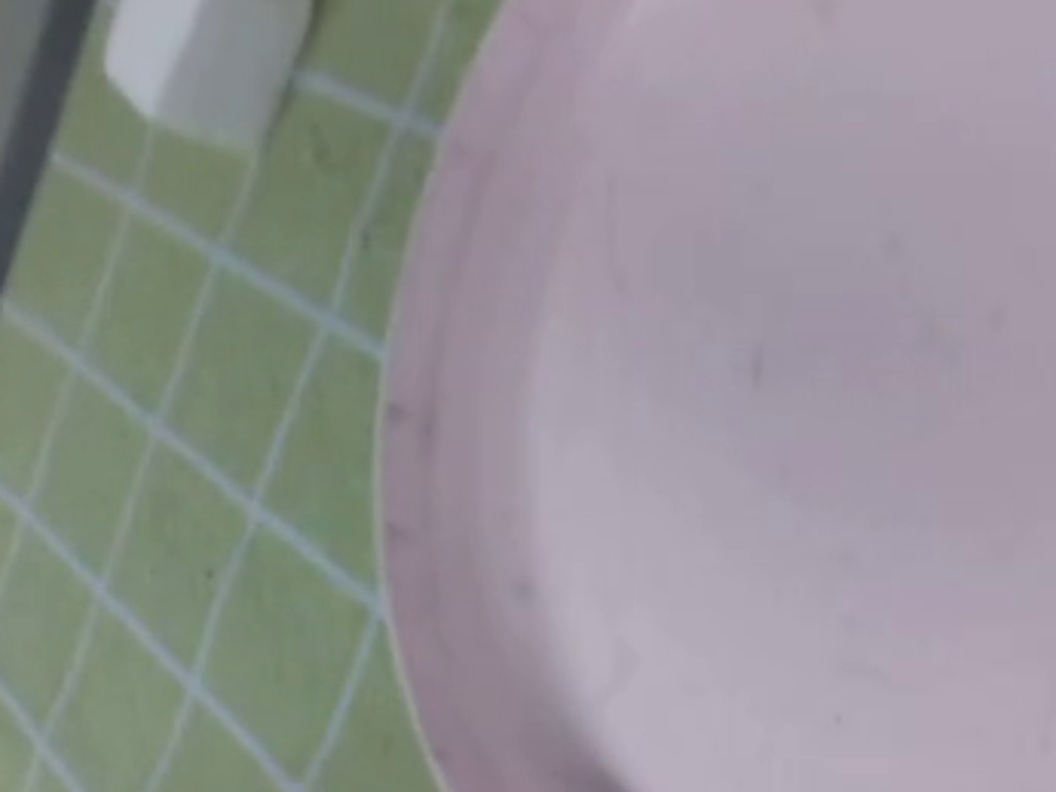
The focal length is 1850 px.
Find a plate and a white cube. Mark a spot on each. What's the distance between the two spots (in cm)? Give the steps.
Plate: pixel (831, 432), depth ≈ 25.4 cm
White cube: pixel (212, 19), depth ≈ 36.3 cm
Offset in the image plane ≈ 12.8 cm
Depth offset = 36.3 − 25.4 = 10.9 cm
Total distance = √(offset in the image plane² + depth offset²) = √(12.8² + 10.9²) = 16.8 cm
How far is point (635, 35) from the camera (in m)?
0.30
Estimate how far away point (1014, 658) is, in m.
0.23
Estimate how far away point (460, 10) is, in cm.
33.5
